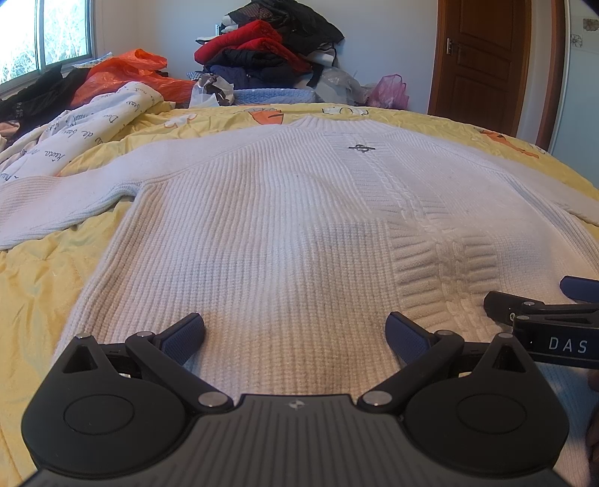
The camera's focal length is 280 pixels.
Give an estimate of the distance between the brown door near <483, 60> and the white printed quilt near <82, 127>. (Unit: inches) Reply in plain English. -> Around 99.5in.
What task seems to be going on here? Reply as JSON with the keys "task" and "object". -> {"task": "handling or folding clothing", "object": "sweater"}
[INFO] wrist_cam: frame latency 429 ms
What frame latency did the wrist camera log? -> The wrist camera logged a frame latency of 429 ms.
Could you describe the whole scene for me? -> A pale knit sweater is laid out on a bed with a yellow cover, and black gripper jaws with blue tips reach in from the bottom of the view. Behind it are a pile of dark and red clothes, some plastic bags and a rolled white fabric with printed lettering. A window is on the left and a brown door is on the right.
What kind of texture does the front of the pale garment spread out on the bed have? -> Ribbed knit with a cable-style panel
